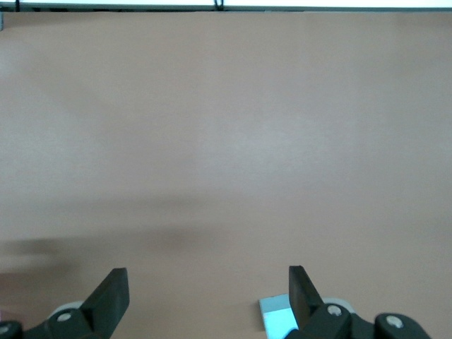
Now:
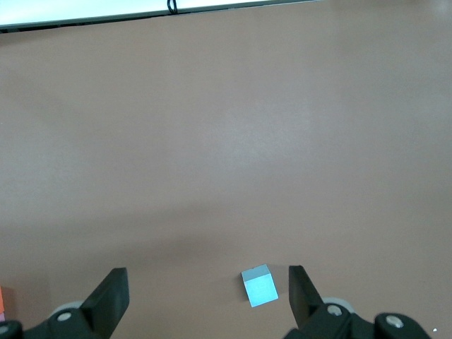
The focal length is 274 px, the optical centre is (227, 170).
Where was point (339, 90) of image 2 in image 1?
[390, 113]
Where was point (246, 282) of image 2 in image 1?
[265, 314]
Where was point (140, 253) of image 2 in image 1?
[152, 265]
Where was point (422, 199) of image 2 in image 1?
out of view
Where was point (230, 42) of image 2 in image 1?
[277, 48]
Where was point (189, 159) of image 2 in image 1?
[218, 170]
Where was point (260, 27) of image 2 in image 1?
[312, 36]
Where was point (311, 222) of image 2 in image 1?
[342, 254]
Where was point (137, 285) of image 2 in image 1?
[145, 299]
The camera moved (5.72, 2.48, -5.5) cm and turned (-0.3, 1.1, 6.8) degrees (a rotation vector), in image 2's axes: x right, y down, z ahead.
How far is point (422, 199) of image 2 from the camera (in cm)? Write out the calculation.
In image 1: out of view, so can't triangulate
Depth ~ 65.3 cm
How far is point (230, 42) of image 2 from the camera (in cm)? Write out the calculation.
In image 1: (277, 48)
Lens distortion: small
With the camera's turn undone = (277, 48) rotated by (0.3, -1.1, -6.8) degrees = (257, 42)
Shift in x = 257 - 230 = 27 px
Pixels from centre = 257 - 227 = 30 px
Depth = (focal length * move right - pixels from centre * move ahead) / shift = (274 * 5.72 - 30 * (-5.5)) / 27 = (1567.28 - (-165)) / 27 = 1732.28 / 27 = 64.2 cm
